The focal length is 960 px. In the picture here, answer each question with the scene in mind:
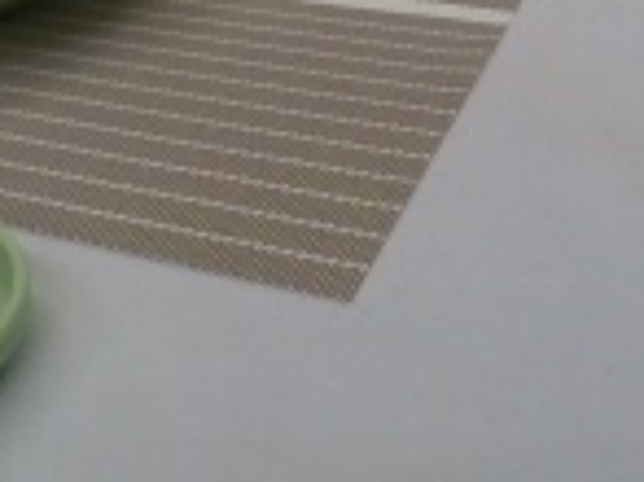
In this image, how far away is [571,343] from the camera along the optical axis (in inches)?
7.84

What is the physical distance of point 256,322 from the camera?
0.209 meters

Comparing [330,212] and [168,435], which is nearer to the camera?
[168,435]

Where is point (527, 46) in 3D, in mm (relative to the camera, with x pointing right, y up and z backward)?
(66, 62, -315)

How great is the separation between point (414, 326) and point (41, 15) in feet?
0.690

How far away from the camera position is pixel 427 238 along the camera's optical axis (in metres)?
0.232

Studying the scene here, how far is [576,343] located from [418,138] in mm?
90

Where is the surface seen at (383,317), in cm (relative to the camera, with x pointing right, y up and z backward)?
(1.3, -1.7, -20.8)

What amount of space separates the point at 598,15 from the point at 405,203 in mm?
131

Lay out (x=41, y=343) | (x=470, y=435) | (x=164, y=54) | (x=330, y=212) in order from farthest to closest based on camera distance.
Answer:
(x=164, y=54) → (x=330, y=212) → (x=41, y=343) → (x=470, y=435)

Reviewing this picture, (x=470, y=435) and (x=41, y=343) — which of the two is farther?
(x=41, y=343)

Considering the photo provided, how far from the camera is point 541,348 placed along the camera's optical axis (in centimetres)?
19.9

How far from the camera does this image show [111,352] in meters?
0.202

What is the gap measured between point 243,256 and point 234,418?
0.053 meters

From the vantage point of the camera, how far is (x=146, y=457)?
0.178 metres

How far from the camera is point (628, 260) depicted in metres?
0.221

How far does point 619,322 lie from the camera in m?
0.205

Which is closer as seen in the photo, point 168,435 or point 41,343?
point 168,435

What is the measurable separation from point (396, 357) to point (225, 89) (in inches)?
5.06

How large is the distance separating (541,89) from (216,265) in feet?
0.400

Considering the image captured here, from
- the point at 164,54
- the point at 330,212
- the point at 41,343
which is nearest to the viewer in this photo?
the point at 41,343

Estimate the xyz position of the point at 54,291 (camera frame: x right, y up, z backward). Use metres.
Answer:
(-0.062, -0.012, -0.220)

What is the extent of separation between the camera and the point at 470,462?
174mm
